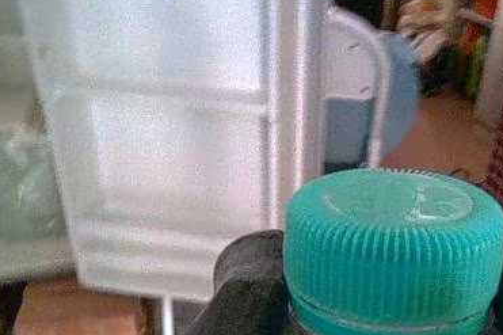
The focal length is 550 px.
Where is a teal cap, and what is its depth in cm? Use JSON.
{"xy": [395, 252], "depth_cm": 6.4}
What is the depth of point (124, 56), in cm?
75.9
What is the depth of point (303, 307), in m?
0.071
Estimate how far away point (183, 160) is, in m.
0.834
